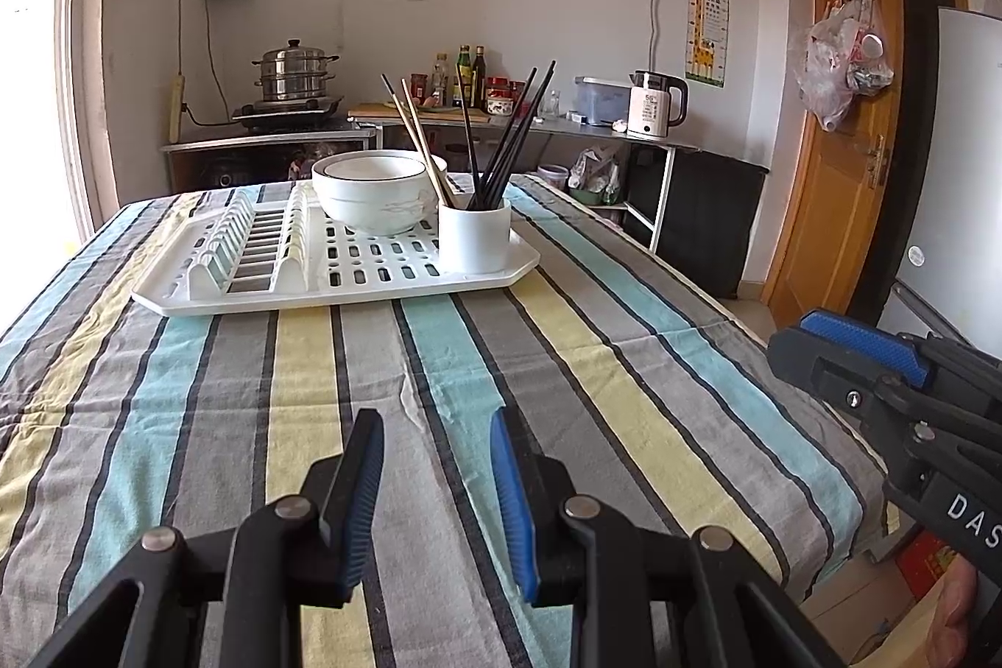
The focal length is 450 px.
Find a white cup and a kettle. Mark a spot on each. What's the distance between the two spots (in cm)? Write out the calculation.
White cup: at (475, 238), depth ≈ 39.6 cm
Kettle: at (651, 88), depth ≈ 126.2 cm
Difference across the image ≈ 95.5 cm
Depth difference = 126.2 - 39.6 = 86.6 cm
Total distance = √(difference across the image² + depth difference²) = √(95.5² + 86.6²) = 128.9 cm
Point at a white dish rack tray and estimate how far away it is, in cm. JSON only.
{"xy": [242, 258], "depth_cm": 44.4}
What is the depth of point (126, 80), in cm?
98.2
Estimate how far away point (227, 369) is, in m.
0.29
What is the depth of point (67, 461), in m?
0.20
